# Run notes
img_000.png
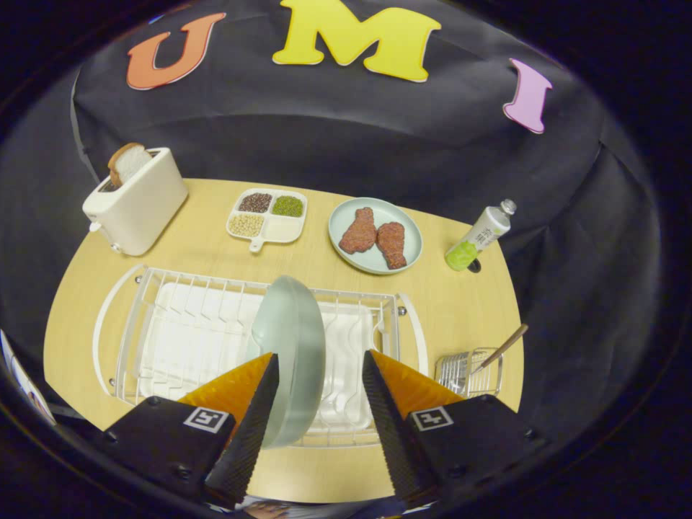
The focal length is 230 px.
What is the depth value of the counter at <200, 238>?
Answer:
405 mm
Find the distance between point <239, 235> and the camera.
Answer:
417 mm
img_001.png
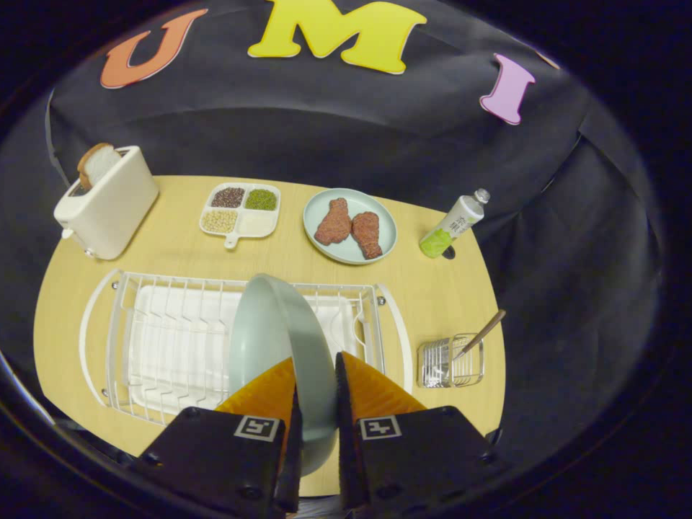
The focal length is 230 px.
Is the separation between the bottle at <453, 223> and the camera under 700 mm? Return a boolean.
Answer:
true
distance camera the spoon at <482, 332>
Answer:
292 mm
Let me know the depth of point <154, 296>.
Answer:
288 mm
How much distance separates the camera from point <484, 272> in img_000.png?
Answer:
533 mm
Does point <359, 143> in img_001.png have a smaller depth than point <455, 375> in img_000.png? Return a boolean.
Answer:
false
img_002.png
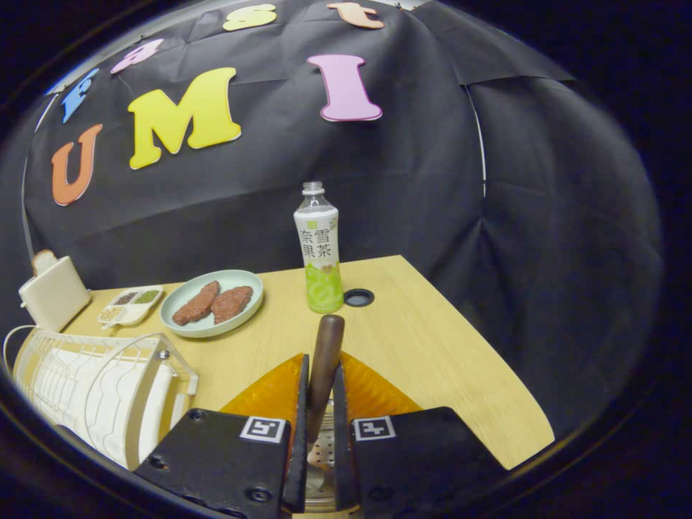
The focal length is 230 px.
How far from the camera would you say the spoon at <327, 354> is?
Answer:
110 mm
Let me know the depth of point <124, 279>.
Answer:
477 mm
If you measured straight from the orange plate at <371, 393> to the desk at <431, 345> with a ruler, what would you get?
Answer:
206 mm
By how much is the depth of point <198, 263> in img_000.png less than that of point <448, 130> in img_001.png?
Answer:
120 mm
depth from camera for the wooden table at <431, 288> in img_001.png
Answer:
482 mm
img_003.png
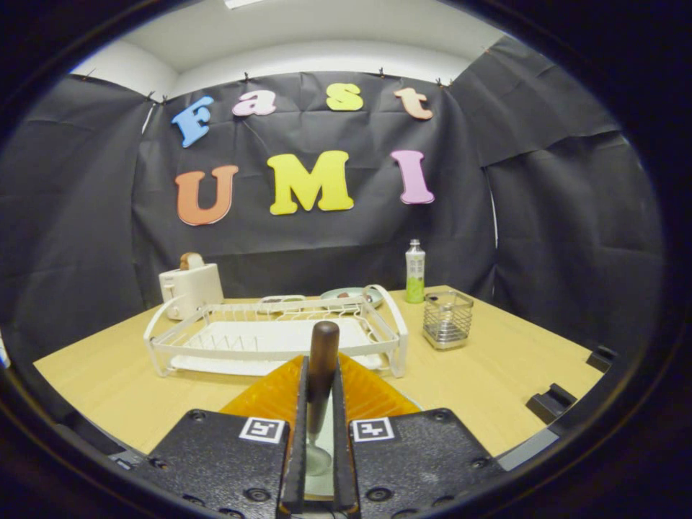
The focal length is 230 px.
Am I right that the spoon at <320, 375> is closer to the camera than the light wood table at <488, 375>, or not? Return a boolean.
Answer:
true
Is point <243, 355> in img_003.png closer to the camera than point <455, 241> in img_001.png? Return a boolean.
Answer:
true
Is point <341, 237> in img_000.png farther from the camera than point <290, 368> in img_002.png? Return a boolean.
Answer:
true
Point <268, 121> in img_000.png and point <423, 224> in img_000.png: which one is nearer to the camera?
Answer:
point <268, 121> in img_000.png
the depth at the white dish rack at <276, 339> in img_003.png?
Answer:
425 mm
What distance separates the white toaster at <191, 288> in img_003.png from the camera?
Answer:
530 mm
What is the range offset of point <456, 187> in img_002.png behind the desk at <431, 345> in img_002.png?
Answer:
372 mm
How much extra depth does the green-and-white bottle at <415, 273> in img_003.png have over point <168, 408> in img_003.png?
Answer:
514 mm
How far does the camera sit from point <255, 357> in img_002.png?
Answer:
257 mm
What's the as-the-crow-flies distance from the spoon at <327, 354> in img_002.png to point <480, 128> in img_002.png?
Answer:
860 mm
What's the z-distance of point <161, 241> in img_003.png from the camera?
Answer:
778 mm
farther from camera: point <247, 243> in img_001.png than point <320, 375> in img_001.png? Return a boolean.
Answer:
true
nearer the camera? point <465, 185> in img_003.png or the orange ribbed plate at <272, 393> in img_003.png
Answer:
the orange ribbed plate at <272, 393> in img_003.png
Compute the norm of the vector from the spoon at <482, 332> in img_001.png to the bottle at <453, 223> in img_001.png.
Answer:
245 mm
